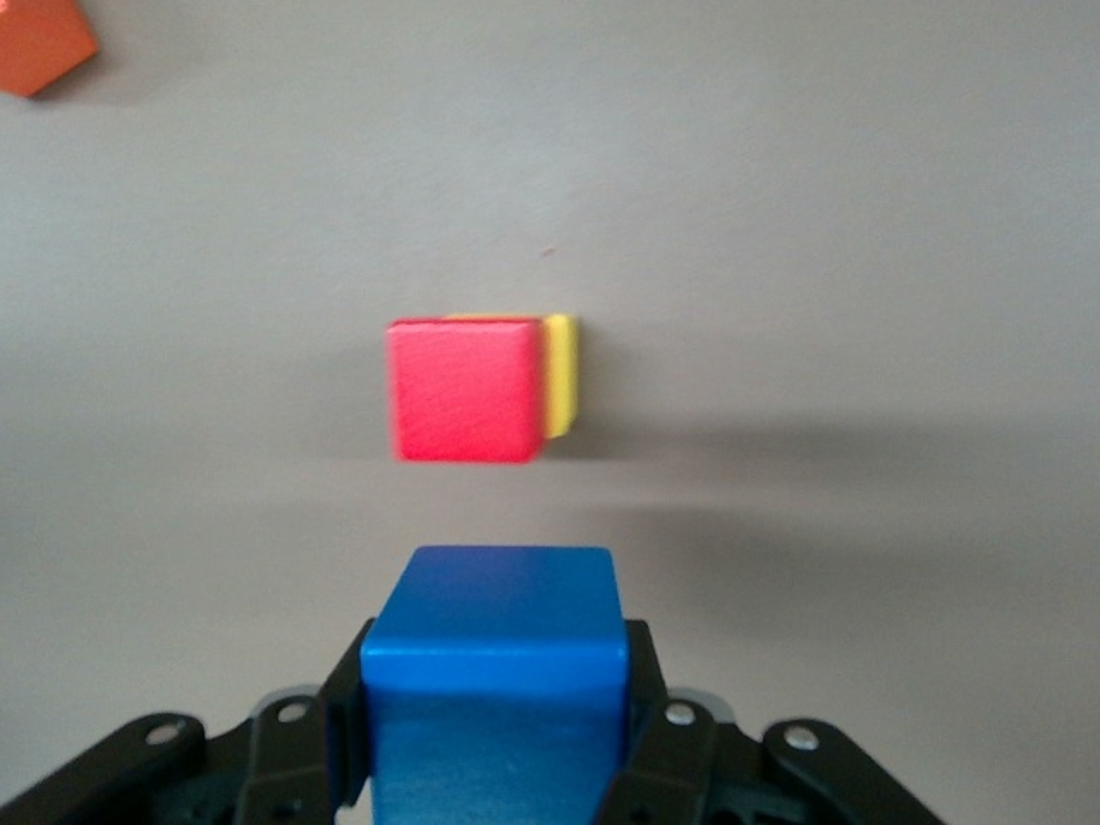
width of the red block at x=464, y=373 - 51 mm.
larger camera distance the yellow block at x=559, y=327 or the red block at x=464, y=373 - The yellow block.
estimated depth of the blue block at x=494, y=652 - 126 mm.
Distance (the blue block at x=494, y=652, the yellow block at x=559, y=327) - 161 mm.
